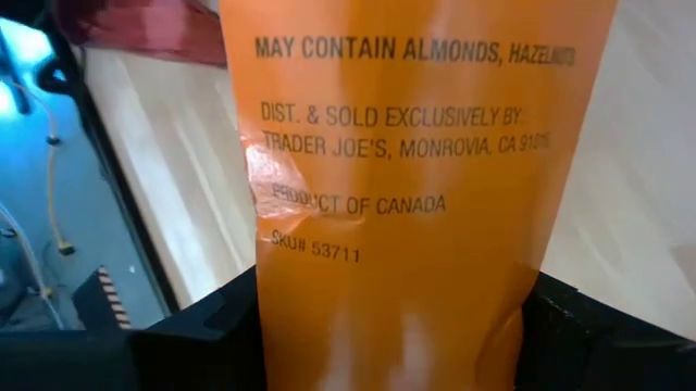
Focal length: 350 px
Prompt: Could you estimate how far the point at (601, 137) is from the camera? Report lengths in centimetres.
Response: About 27.9 cm

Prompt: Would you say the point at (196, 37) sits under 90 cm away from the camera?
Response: Yep

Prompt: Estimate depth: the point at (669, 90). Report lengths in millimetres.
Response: About 258 mm

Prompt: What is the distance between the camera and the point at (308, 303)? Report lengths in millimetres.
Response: About 62 mm

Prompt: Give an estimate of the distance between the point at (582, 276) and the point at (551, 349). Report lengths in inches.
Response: About 10.9 in

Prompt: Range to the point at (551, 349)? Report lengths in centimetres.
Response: About 6.8 cm

